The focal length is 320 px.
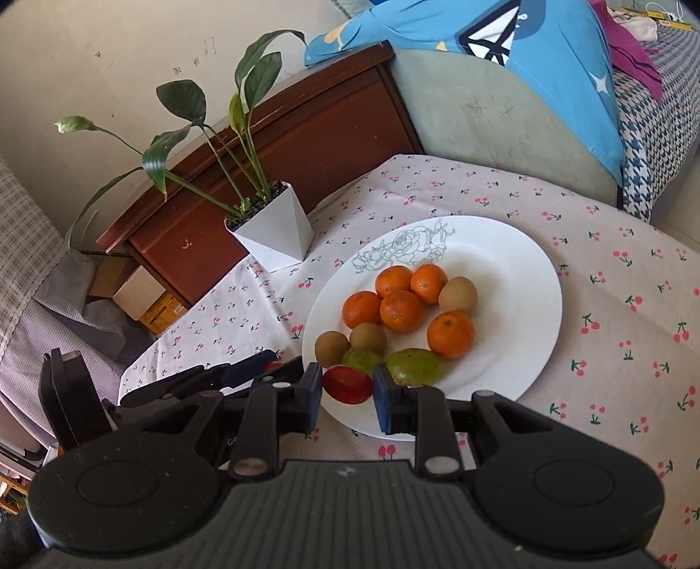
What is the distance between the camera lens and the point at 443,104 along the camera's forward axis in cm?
37.6

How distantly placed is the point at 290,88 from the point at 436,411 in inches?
16.10

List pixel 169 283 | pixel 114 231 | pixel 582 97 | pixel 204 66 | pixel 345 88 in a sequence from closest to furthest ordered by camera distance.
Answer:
pixel 582 97, pixel 114 231, pixel 345 88, pixel 169 283, pixel 204 66

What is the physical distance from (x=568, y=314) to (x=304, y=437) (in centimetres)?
20.7

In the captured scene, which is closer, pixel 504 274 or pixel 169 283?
pixel 504 274

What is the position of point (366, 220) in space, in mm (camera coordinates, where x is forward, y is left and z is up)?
(387, -26, 89)

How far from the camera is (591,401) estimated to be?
143 millimetres

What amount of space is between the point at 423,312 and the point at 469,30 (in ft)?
0.979

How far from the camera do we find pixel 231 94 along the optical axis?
64.9 centimetres

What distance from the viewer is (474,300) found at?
208mm

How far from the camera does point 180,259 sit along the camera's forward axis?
1.374 ft

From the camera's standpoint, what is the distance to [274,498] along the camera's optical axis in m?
0.047

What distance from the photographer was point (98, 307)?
1.604 feet

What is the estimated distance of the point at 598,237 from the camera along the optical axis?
0.201 m

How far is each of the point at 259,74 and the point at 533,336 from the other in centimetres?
39.6

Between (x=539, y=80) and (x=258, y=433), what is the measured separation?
34.4 cm

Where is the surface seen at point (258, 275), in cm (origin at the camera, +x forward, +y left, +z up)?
(42.4, 11.5, 2.6)

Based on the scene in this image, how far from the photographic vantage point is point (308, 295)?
33.8 centimetres

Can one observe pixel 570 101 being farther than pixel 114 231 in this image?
No

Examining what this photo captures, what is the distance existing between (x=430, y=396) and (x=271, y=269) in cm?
35.2

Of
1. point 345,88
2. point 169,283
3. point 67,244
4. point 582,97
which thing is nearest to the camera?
point 582,97

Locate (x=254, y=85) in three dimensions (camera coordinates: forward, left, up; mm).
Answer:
(321, 108, 250)

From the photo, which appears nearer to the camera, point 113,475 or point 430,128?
point 113,475
